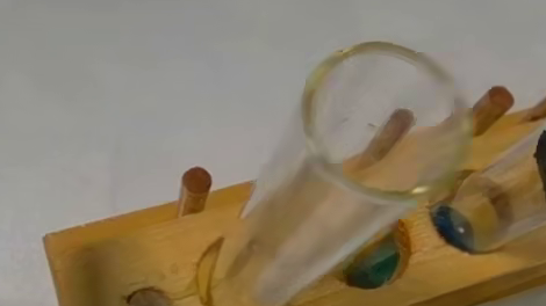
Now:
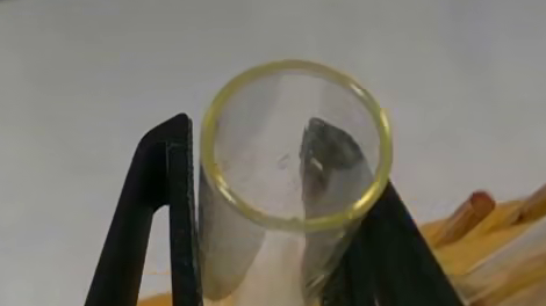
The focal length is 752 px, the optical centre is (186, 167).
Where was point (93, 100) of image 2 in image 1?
[74, 9]
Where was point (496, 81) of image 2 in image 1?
out of view
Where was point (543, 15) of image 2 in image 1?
out of view
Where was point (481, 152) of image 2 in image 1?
[482, 63]
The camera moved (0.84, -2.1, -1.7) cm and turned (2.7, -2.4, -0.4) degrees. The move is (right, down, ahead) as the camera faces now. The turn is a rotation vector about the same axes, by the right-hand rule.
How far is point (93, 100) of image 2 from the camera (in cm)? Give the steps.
Match in image 1: (74, 9)
Lens distortion: small
Corrected for the turn = (74, 9) rotated by (-2.7, 2.4, 0.4) degrees = (108, 46)
Disparity in y = 46 - 100 = -54 px
Pixels from centre = 46 - 167 = -121 px
Depth = (focal length * move down - pixels from centre * move ahead) / disparity = (752 * (-2.1) - (-121) * (-1.7)) / (-54) = (-1579.2 - 205.7) / (-54) = -1784.9 / (-54) = 33.1 cm
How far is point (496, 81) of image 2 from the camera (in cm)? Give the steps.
Match in image 1: out of view, so can't triangulate
Estimated depth ≈ 33.5 cm
